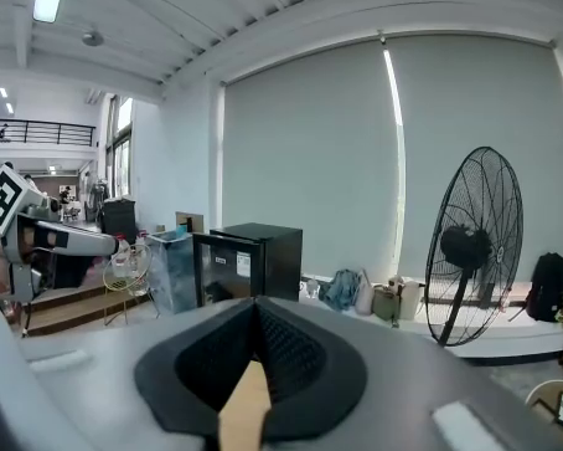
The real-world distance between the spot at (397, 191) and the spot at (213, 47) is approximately 2.3 m.
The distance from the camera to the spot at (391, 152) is 1.3 m.
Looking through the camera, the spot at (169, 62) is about 1.6 m away.
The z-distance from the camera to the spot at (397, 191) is 1.3 m.
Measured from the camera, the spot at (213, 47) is 1.4 m away.
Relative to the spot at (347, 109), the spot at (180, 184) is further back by 0.7 m.
